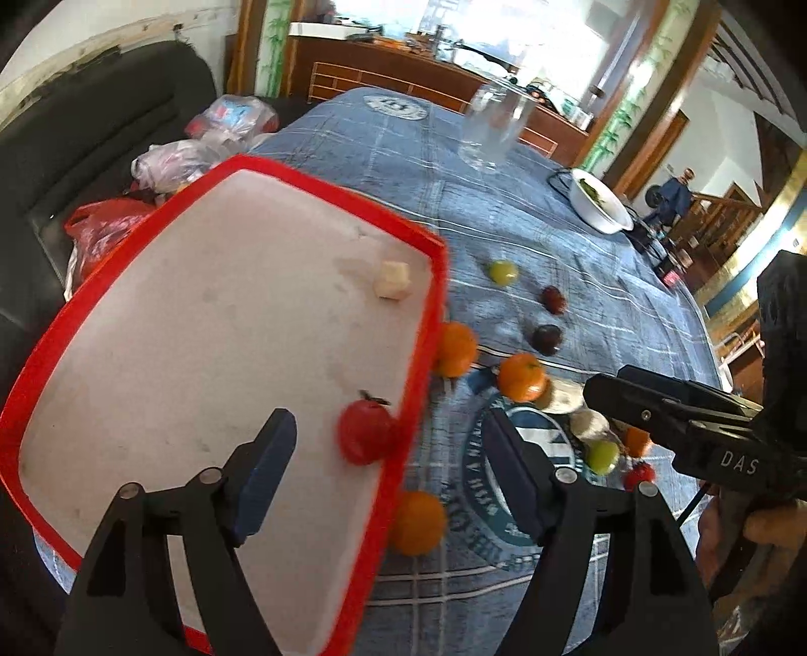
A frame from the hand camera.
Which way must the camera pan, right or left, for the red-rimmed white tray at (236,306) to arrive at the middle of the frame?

left

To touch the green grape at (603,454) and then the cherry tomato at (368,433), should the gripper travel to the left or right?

left

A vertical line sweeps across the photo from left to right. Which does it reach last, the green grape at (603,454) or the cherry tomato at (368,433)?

the green grape

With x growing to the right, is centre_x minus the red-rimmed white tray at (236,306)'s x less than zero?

no

